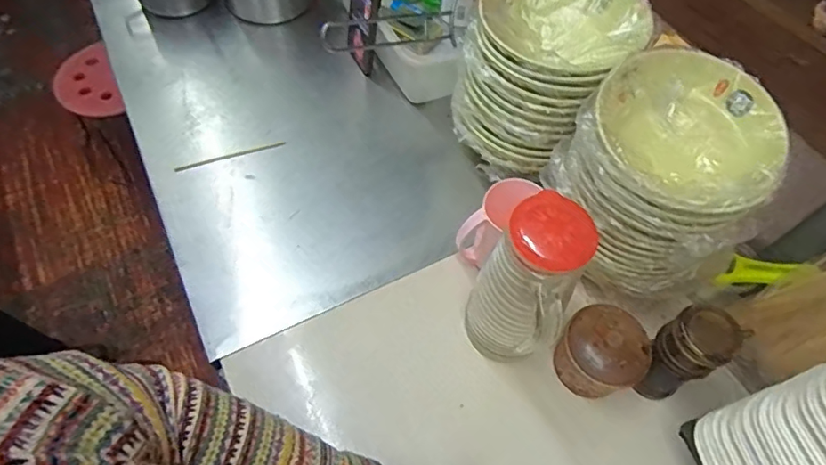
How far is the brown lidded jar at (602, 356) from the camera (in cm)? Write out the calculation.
Edges: (553, 353), (651, 353)
True size: about 10.8 cm
Size in pixels = 651 - 553 = 98 px
Focal length: about 530 px
Distance from the camera = focal length * true size / size in pixels = 530 * 10.8 / 98 = 58.4 cm
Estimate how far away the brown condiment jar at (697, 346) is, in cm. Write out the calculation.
Edges: (636, 392), (731, 316)
True size: about 12.7 cm
Size in pixels = sqrt((731 - 636)^2 + (392 - 316)^2) = 122 px
Distance from the camera = focal length * true size / size in pixels = 530 * 12.7 / 122 = 55.2 cm
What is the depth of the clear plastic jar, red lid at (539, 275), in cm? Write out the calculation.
Edges: (565, 196), (491, 358)
True size: about 17.8 cm
Size in pixels = sqrt((565 - 491)^2 + (358 - 196)^2) = 178 px
Distance from the camera = focal length * true size / size in pixels = 530 * 17.8 / 178 = 53.0 cm
